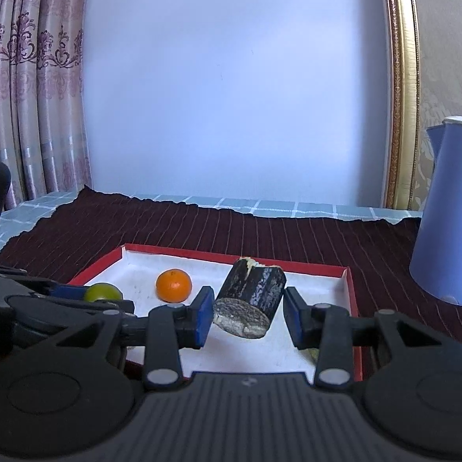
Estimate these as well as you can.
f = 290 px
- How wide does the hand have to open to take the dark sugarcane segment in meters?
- 0.027 meters
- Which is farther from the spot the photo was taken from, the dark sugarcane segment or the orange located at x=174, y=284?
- the orange
